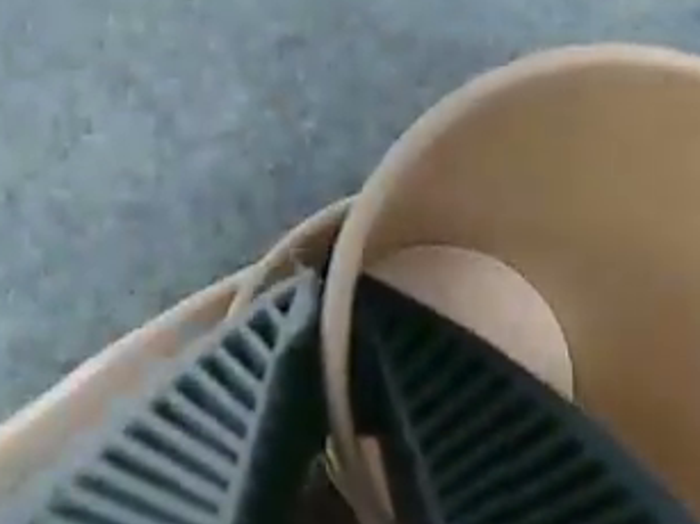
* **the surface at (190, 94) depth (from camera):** 38 cm
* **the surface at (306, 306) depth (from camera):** 13 cm
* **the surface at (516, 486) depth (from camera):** 10 cm
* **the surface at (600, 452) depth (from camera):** 10 cm
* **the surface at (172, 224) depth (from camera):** 36 cm
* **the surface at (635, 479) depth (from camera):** 10 cm
